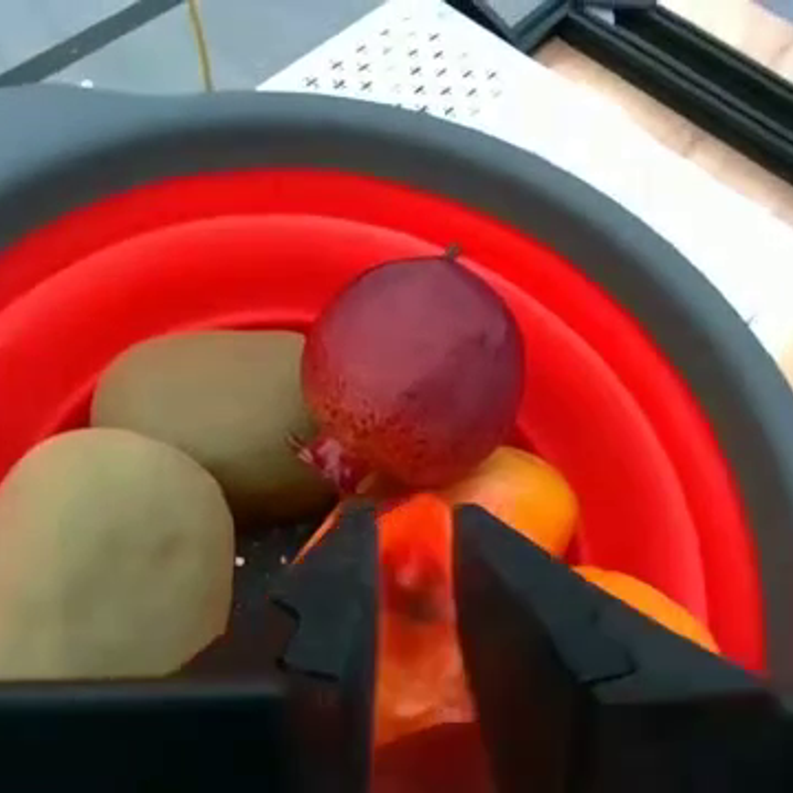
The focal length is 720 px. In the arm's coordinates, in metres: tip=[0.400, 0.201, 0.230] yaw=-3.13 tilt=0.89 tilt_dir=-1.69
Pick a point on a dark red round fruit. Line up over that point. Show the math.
Dark red round fruit: pixel (413, 368)
Going straight down, the gripper lands at: (397, 547)
Offset right in the image ≈ 0.003 m
Offset up in the image ≈ 0.035 m
Image right, in the arm's axes = (cos(yaw), sin(yaw)) = (cos(-3.13), sin(-3.13)) = (-1.000, -0.012)
Image up, in the arm's axes = (-sin(yaw), cos(yaw)) = (0.012, -1.000)
Move = offset right × image right + offset up × image up = 0.003 × (-1.000, -0.012) + 0.035 × (0.012, -1.000) = (-0.003, -0.035) m
New position = tip + move = (0.400, 0.201) + (-0.003, -0.035) = (0.397, 0.166) m
Length of the move = √((-0.003)² + (-0.035)²) = 0.035 m
Lined up already (within 0.02 m)? 0.035 ≥ 0.02, so no
